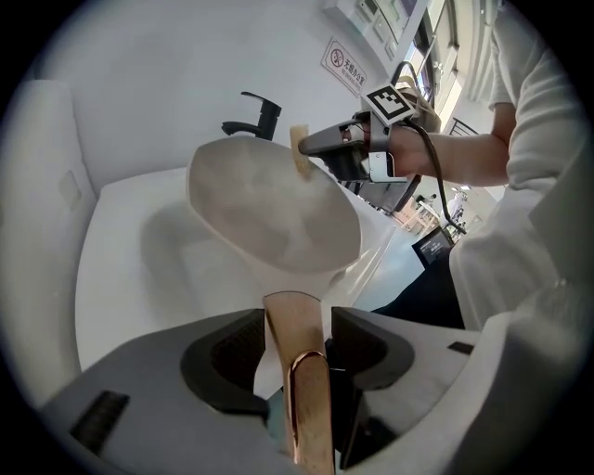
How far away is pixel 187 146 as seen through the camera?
244 mm

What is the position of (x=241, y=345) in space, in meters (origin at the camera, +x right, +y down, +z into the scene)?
(-0.029, 0.056, 0.059)

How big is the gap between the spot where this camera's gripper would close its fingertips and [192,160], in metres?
0.23

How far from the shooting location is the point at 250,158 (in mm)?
271

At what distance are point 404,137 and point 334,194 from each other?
0.18 m

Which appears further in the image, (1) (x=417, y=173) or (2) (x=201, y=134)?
(2) (x=201, y=134)

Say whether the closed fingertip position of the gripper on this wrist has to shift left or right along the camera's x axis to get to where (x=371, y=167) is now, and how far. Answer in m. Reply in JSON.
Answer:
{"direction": "right", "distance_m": 0.105}

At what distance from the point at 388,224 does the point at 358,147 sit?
0.36 meters

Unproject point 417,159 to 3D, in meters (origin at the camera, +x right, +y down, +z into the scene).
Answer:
(0.181, -0.121, 0.158)

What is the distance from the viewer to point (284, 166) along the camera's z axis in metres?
0.31

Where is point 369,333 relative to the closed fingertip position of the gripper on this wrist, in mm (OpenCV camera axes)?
(25, -9, -57)

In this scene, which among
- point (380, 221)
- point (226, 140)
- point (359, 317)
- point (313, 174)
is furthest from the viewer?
point (380, 221)

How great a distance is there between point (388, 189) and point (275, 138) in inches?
29.93

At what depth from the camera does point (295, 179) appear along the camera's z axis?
318mm

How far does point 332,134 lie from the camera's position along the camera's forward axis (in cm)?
18.5

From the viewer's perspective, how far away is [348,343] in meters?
0.07

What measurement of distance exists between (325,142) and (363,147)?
0.06 m

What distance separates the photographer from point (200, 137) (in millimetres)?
250

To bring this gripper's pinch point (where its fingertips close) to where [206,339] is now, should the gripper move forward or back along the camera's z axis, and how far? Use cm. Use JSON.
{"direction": "back", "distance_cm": 6.6}

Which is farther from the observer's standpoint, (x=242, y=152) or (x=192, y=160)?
(x=242, y=152)

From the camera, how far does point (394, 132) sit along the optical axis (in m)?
0.15

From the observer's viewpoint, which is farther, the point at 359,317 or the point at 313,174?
the point at 313,174

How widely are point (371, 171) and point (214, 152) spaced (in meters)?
0.26

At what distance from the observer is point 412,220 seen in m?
2.84

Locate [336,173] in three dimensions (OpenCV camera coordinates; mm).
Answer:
(73, -126, 251)

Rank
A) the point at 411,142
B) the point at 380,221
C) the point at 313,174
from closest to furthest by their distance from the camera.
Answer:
the point at 411,142 < the point at 313,174 < the point at 380,221

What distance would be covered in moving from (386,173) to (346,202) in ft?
0.39
